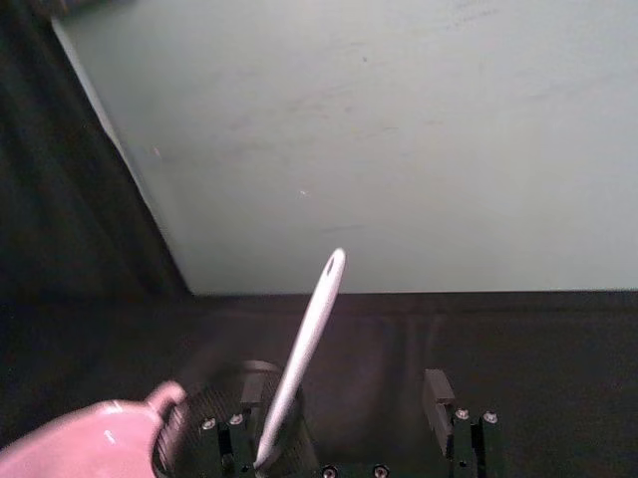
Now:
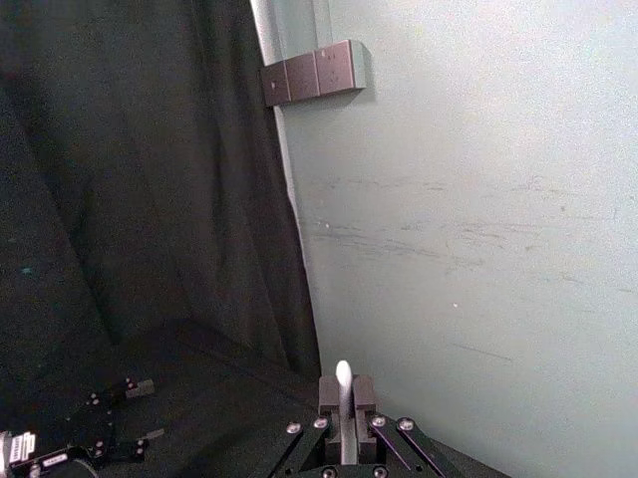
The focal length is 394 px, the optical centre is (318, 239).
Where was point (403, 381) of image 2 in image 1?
[279, 289]
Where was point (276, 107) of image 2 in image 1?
[54, 23]
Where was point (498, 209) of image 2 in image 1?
[312, 77]
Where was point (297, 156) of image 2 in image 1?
[99, 81]
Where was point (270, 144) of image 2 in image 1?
[60, 71]
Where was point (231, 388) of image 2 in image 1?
[80, 333]
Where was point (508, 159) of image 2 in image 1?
[307, 22]
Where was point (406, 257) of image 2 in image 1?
[244, 158]
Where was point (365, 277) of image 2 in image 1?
[212, 195]
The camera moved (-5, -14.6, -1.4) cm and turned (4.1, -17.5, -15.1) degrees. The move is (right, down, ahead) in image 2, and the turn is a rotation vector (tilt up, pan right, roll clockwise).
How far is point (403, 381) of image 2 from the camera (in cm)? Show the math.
In image 1: (279, 289)
Lens distortion: small
Corrected for the turn = (279, 289) rotated by (-4.1, 17.5, 15.1) degrees = (384, 322)
Shift in y = 322 - 381 = -59 px
Pixels from centre = 322 - 239 = 83 px
Depth = (focal length * move down - pixels from centre * move ahead) / shift = (394 * (-14.6) - 83 * (-1.4)) / (-59) = (-5752.4 - (-116.2)) / (-59) = -5636.2 / (-59) = 95.5 cm
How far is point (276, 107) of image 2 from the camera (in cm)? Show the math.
In image 1: (54, 23)
Lens distortion: small
Corrected for the turn = (54, 23) rotated by (-4.1, 17.5, 15.1) degrees = (257, 43)
Shift in y = 43 - 107 = -64 px
Pixels from centre = 43 - 239 = -196 px
Depth = (focal length * move down - pixels from centre * move ahead) / shift = (394 * (-14.6) - (-196) * (-1.4)) / (-64) = (-5752.4 - 274.4) / (-64) = -6026.8 / (-64) = 94.2 cm
